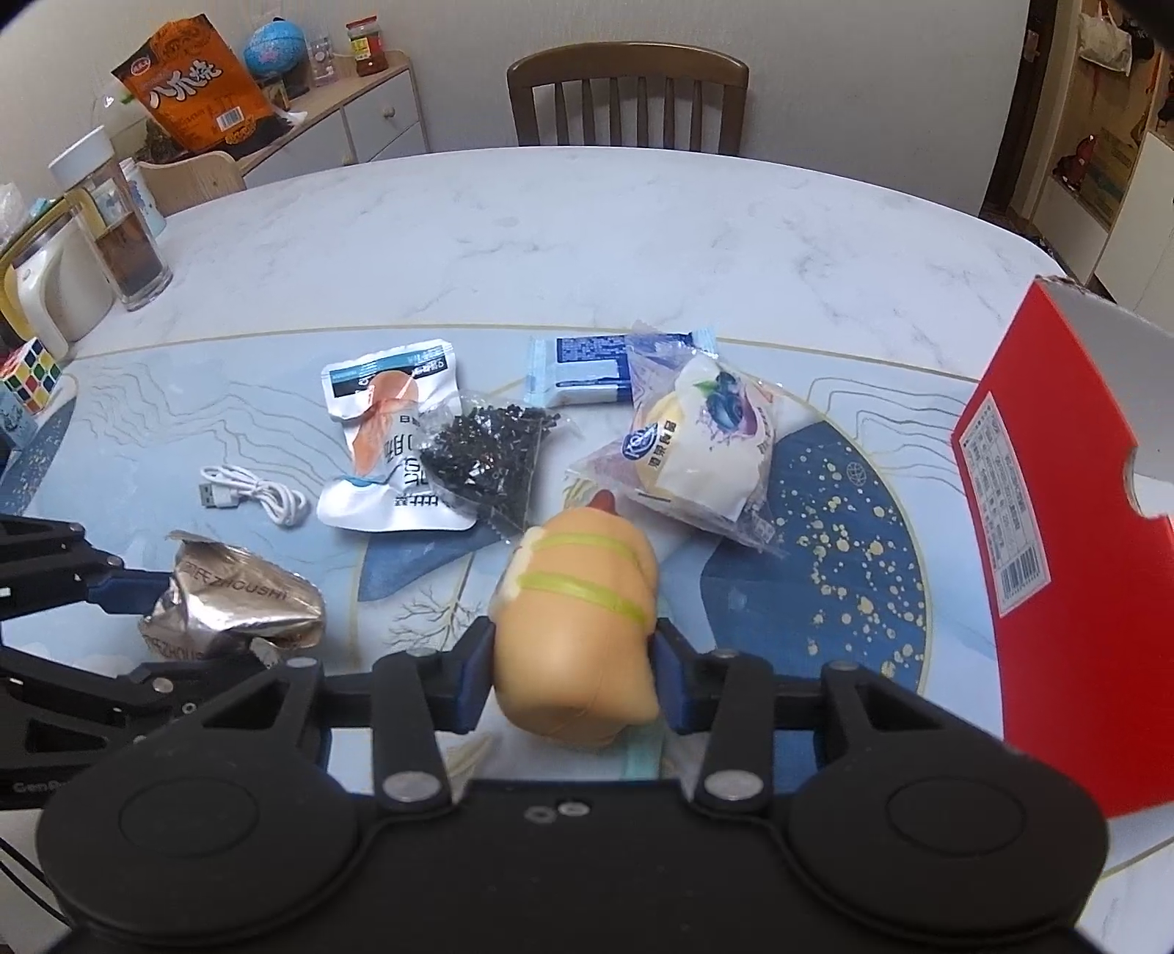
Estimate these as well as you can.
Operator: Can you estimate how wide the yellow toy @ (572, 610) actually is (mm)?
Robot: 40 millimetres.
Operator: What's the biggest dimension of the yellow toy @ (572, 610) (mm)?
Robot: 63 millimetres.
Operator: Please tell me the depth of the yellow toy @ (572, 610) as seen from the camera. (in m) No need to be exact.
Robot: 0.12 metres.
